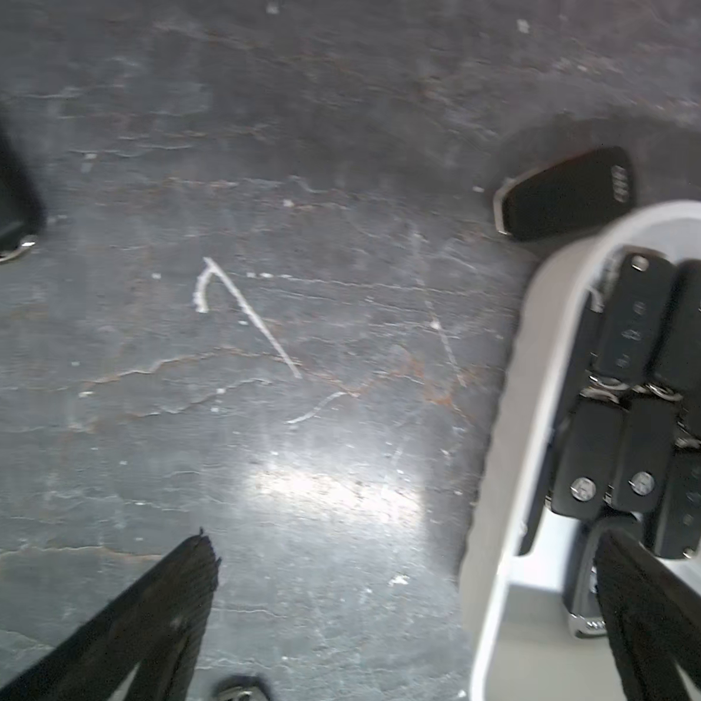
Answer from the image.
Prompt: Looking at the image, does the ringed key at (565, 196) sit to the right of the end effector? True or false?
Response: True

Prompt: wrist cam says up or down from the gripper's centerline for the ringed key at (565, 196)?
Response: Up

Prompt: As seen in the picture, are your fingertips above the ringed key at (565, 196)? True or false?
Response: False

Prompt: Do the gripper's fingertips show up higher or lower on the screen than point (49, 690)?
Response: Higher

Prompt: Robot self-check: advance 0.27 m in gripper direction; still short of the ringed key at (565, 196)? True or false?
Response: False

